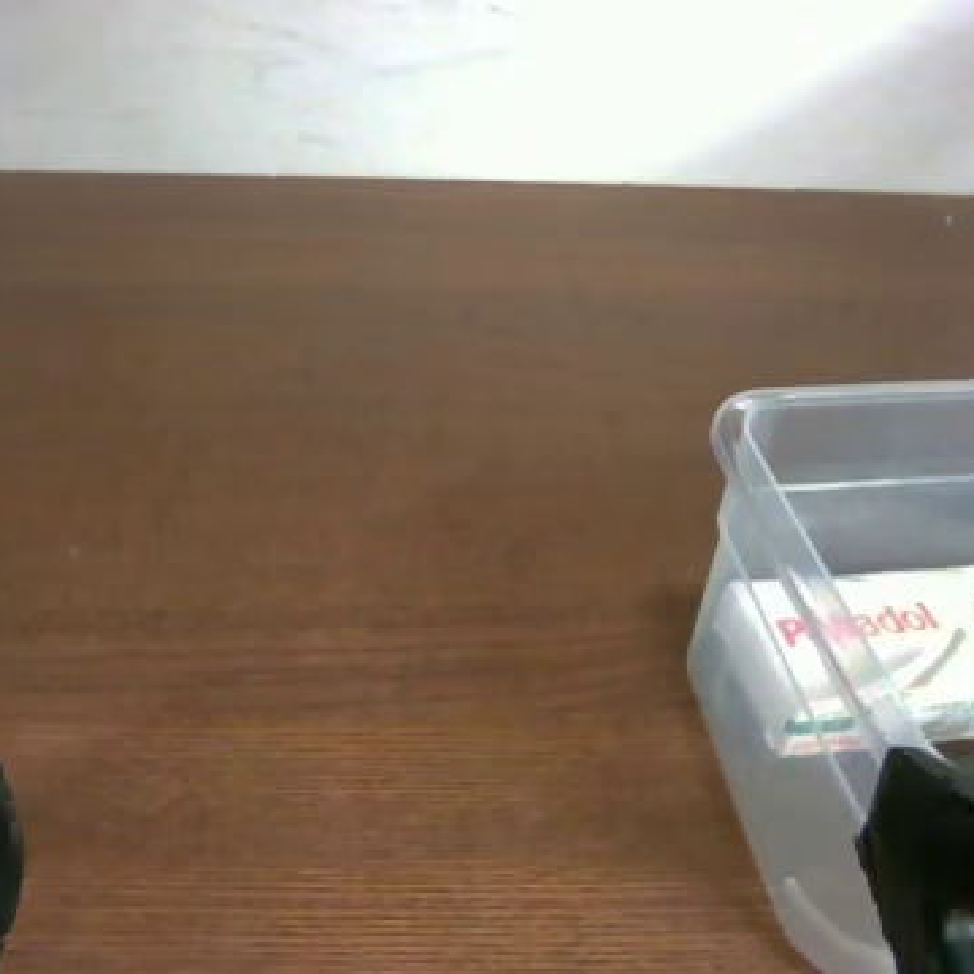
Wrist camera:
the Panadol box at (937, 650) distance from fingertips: 21.5 cm
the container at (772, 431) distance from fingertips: 17.7 cm
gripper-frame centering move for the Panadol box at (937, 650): right 14.2 cm; down 8.3 cm
